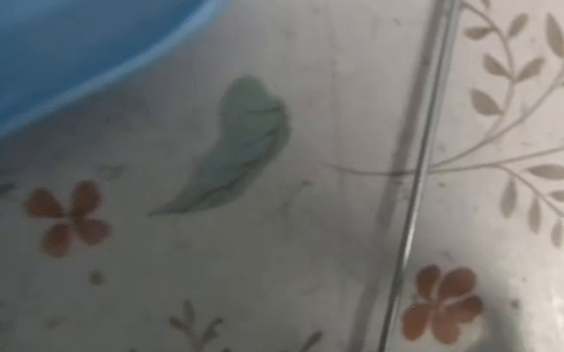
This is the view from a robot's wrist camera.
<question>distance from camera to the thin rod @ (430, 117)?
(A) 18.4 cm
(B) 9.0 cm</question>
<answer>(B)</answer>
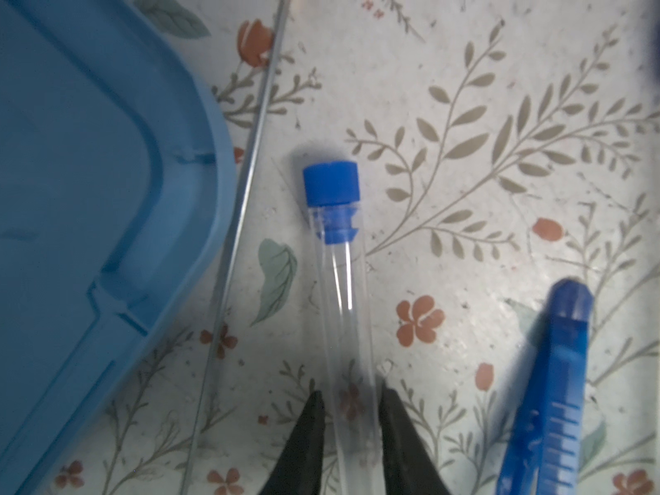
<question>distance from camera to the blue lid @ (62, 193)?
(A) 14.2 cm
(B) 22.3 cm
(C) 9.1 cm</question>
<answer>(C)</answer>
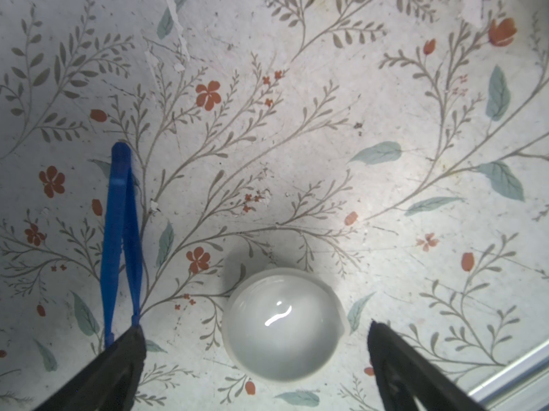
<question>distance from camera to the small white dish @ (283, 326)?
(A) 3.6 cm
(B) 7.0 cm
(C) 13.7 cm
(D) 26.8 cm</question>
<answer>(C)</answer>
